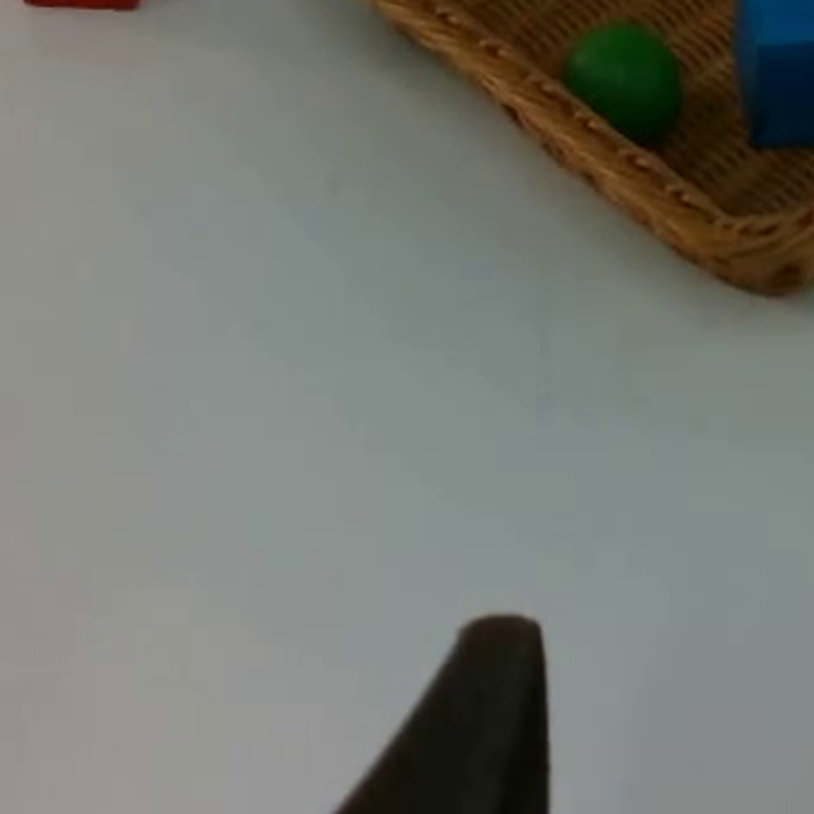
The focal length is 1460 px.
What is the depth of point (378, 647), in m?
0.436
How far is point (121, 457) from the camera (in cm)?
48.3
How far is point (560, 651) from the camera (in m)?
0.433
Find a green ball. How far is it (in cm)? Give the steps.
Pixel: (620, 70)
Edges: (582, 37), (677, 116)
Size in pixels = sqrt((677 - 582)^2 + (116 - 37)^2) = 124 px
Real size: about 4.5 cm
Distance = focal length * real size / size in pixels = 1460 * 4.5 / 124 = 53.0 cm
